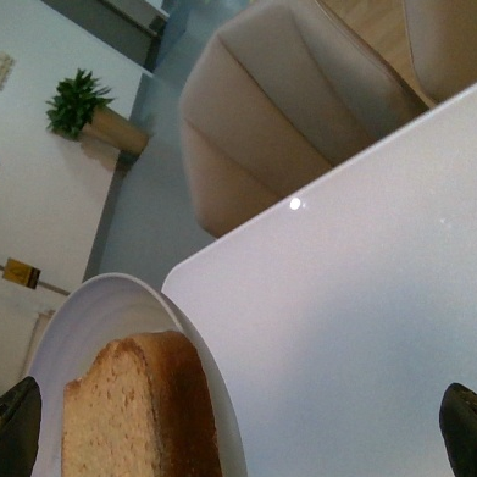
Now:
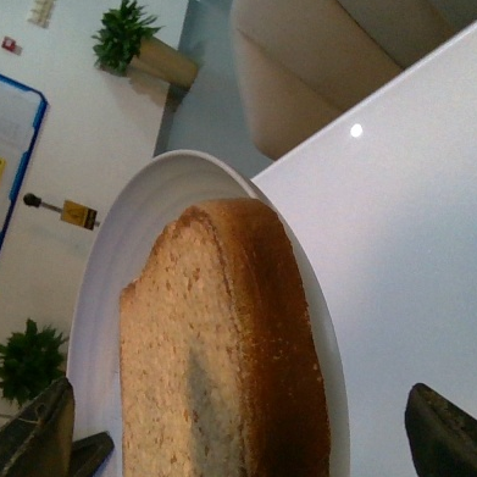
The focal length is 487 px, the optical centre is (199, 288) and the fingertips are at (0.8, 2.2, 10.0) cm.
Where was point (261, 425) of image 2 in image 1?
out of view
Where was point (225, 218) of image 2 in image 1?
[155, 356]
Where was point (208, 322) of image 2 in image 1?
[139, 438]
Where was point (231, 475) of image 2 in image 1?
out of view
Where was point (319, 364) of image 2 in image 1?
out of view
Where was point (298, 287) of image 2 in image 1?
[209, 414]
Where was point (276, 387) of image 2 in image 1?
out of view
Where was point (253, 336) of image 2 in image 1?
[172, 457]
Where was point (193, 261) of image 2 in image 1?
[129, 384]
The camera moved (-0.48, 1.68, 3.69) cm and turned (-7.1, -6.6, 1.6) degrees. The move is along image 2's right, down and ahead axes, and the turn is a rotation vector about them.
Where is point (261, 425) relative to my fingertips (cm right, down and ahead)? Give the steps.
In image 1: out of view, so can't triangulate
Depth ≈ 9.9 cm
Right of the camera = (x - centre x) * depth / focal length = (261 - 199) * 9.9 / 487 = 1.3 cm
Down from the camera = (y - centre y) * depth / focal length = (425 - 288) * 9.9 / 487 = 2.8 cm
Offset = (right, down, depth) - fingertips = (1.3, 2.8, 9.9) - (0.8, 2.2, 10.0) = (0.5, 0.6, -0.1) cm
Between the fingers? yes
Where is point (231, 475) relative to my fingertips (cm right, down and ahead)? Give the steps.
In image 1: out of view, so can't triangulate
Depth ≈ 10.6 cm
Right of the camera = (x - centre x) * depth / focal length = (231 - 199) * 10.6 / 487 = 0.7 cm
Down from the camera = (y - centre y) * depth / focal length = (475 - 288) * 10.6 / 487 = 4.1 cm
Offset = (right, down, depth) - fingertips = (0.7, 4.1, 10.6) - (0.8, 2.2, 10.0) = (-0.1, 1.9, 0.6) cm
Between the fingers? no
